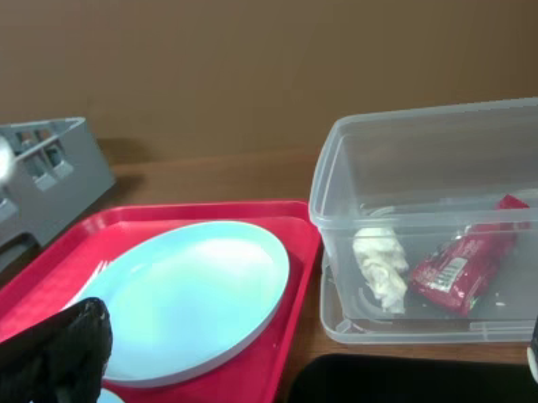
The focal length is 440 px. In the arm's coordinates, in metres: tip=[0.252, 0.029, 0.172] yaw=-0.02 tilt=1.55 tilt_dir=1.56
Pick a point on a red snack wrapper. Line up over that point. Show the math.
Red snack wrapper: pixel (451, 277)
Spot straight below the gripper: below the image
Gap right in the image ≈ 0.064 m
Gap up in the image ≈ 0.153 m
Image right, in the arm's axes = (cos(yaw), sin(yaw)) = (cos(-0.02), sin(-0.02)) = (1.000, -0.020)
Image up, in the arm's axes = (-sin(yaw), cos(yaw)) = (0.020, 1.000)
Move = gap right × image right + gap up × image up = 0.064 × (1.000, -0.020) + 0.153 × (0.020, 1.000) = (0.067, 0.152) m
Target = tip + move = (0.252, 0.029) + (0.067, 0.152) = (0.319, 0.181) m
Distance to move = √(0.067² + 0.152²) = 0.166 m
Already lined up (within 0.02 m)? 0.166 ≥ 0.02, so no
